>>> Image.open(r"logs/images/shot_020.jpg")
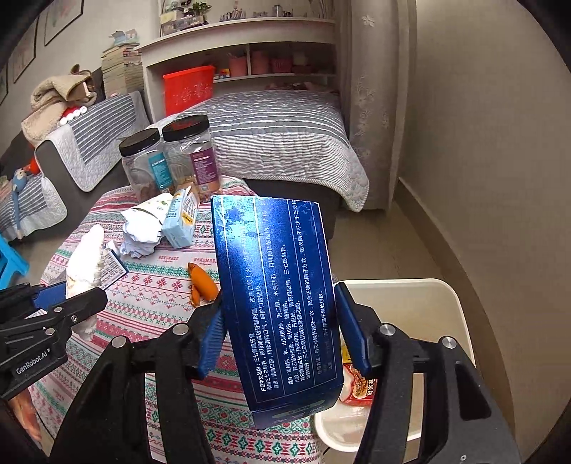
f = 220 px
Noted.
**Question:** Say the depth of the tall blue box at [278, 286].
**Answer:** 100 mm

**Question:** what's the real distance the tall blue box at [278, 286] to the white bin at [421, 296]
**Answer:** 301 mm

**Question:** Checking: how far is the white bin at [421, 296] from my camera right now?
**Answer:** 291 mm

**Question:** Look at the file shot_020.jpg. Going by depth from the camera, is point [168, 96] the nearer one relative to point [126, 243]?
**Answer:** No

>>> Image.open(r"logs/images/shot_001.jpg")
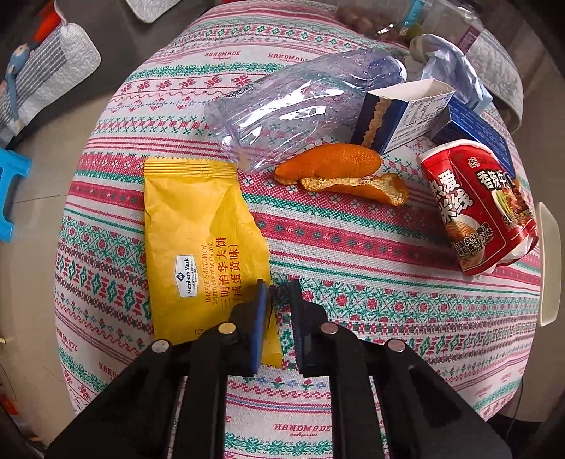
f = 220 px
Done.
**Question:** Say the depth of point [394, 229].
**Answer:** 137 mm

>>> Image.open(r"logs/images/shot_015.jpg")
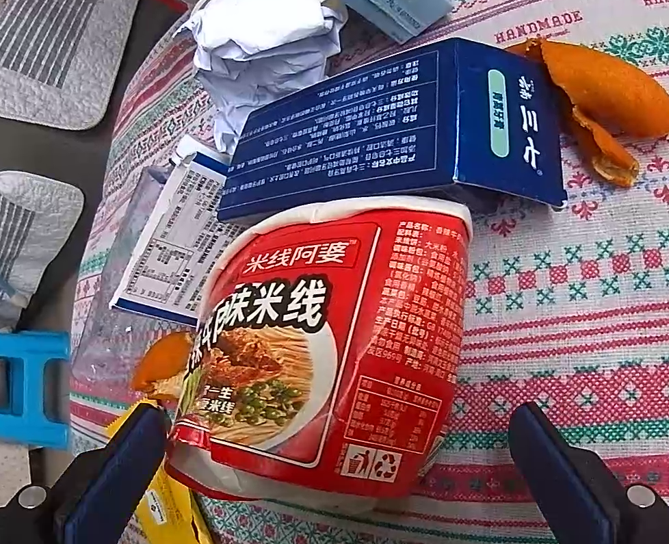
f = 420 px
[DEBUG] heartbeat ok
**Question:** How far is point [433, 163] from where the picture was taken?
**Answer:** 116 mm

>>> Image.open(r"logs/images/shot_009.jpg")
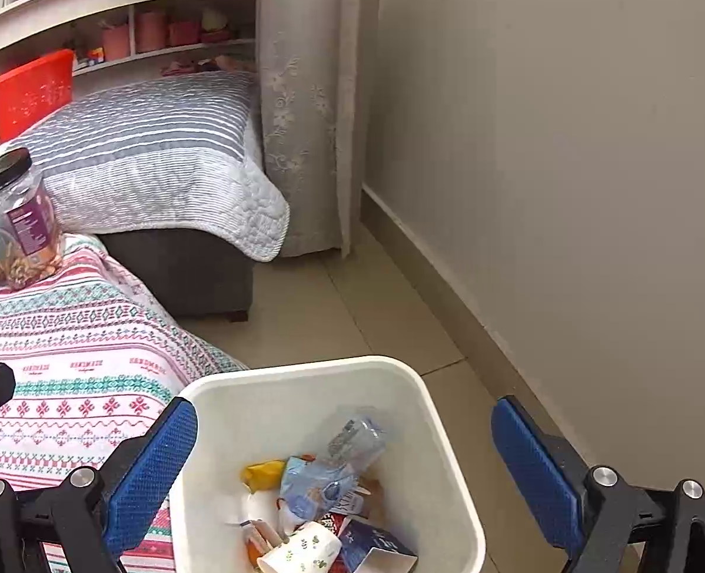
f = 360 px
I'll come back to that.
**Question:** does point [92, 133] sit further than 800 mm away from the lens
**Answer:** No

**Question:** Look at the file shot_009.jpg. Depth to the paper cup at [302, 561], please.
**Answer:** 296 mm

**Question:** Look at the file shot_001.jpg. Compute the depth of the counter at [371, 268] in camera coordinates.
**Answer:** 131 mm

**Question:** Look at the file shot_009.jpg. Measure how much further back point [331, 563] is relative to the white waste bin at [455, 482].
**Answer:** 74 mm

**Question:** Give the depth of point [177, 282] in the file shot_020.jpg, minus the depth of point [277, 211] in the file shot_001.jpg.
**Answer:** 160 mm

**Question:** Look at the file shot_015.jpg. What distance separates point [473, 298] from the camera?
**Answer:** 143 mm

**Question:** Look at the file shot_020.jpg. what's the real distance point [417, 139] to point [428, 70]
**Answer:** 276 mm

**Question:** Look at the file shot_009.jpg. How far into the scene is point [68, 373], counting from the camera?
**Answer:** 268 mm

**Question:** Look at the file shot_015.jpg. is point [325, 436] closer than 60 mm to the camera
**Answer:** No

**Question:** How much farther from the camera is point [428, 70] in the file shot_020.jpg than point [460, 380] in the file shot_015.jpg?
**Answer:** 331 mm

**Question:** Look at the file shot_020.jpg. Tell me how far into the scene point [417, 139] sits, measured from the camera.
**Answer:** 654 mm

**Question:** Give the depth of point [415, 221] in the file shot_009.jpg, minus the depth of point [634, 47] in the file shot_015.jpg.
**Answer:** 664 mm

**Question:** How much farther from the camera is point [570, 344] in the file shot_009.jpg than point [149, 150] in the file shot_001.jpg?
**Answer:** 311 mm

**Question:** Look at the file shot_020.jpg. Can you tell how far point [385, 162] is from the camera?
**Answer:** 609 mm

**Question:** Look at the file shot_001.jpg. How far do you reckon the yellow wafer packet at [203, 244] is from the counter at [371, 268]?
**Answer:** 104 mm

